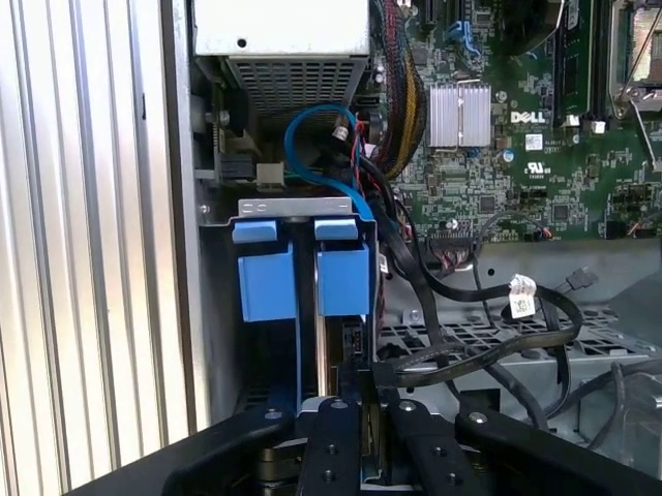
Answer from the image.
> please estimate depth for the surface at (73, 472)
326 mm
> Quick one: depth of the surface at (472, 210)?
302 mm
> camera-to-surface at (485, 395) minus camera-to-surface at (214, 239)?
73 mm
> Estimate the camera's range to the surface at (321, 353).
173 mm
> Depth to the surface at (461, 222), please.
302 mm
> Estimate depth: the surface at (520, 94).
295 mm
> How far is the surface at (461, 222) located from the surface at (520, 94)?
102 mm
